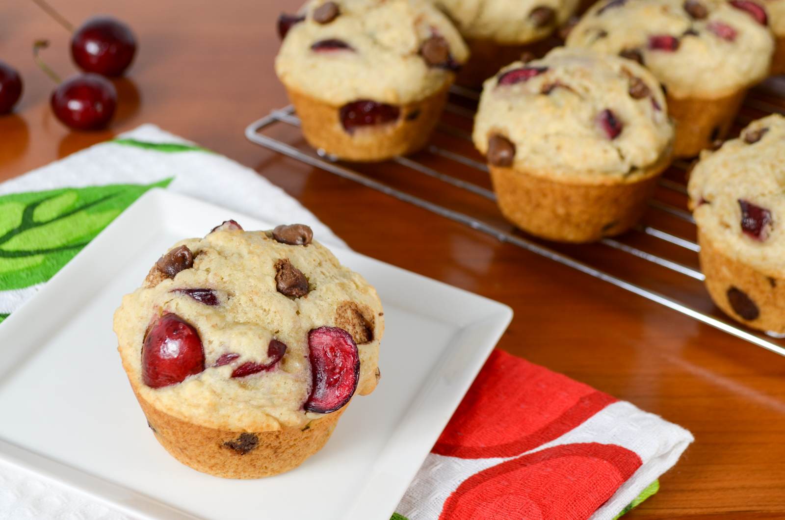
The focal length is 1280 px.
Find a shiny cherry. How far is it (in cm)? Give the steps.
Location: (104, 46)
Edges: (70, 43), (136, 49)
Size in pixels = √((136 - 70)² + (49 - 43)²) = 66 px
Actual size ≈ 2.8 cm
Distance = focal length × actual size / size in pixels = 1280 × 2.8 / 66 = 54.3 cm
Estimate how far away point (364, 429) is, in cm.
35.3
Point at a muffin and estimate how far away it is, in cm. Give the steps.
Location: (248, 348)
Edges: (142, 404), (368, 284)
Size in pixels = √((368 - 142)² + (404 - 284)²) = 256 px
Actual size ≈ 6.6 cm
Distance = focal length × actual size / size in pixels = 1280 × 6.6 / 256 = 33.0 cm
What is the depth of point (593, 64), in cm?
43.9
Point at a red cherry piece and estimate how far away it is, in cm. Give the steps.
Location: (332, 368)
Edges: (329, 412), (334, 326)
Size in pixels = √((334 - 329)² + (412 - 326)²) = 86 px
Actual size ≈ 2.2 cm
Distance = focal length × actual size / size in pixels = 1280 × 2.2 / 86 = 32.7 cm
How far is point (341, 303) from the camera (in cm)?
34.2
